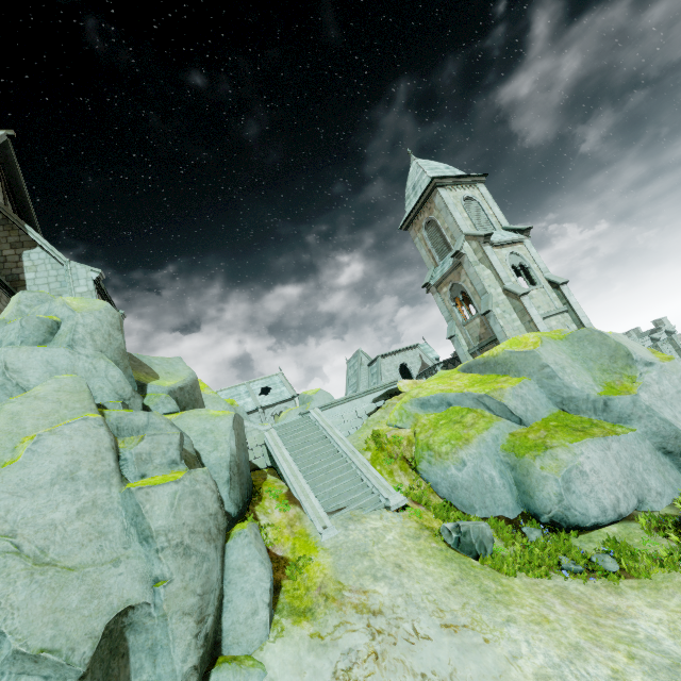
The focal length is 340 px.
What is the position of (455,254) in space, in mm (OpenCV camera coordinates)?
(8281, -6144, 24422)

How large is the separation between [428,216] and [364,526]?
948 inches

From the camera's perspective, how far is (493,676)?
6590mm

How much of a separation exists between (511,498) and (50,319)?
1634 cm

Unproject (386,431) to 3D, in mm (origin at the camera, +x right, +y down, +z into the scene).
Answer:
(2211, 4346, 16266)

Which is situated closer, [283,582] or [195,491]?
[195,491]

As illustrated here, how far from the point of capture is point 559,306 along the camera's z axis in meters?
23.7

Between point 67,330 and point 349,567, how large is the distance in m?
10.8

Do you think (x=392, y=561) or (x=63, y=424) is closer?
(x=63, y=424)

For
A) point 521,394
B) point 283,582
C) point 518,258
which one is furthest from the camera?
point 518,258

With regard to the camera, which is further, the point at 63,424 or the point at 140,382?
the point at 140,382

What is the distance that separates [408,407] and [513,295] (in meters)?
11.6

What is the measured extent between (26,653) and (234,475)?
19.9 feet

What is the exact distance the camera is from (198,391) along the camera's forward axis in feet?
48.6

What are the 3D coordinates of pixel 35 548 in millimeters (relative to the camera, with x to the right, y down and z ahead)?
(-5029, 3432, 5617)

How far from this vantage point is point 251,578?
26.2 ft

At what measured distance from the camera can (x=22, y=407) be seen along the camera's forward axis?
727 cm

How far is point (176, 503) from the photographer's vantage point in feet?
23.5

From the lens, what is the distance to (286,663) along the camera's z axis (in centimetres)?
717

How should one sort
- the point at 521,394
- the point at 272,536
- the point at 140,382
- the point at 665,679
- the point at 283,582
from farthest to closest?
the point at 521,394 → the point at 140,382 → the point at 272,536 → the point at 283,582 → the point at 665,679

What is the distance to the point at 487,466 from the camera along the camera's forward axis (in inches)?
498

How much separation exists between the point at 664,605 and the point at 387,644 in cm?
687

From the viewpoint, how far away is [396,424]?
16.6m
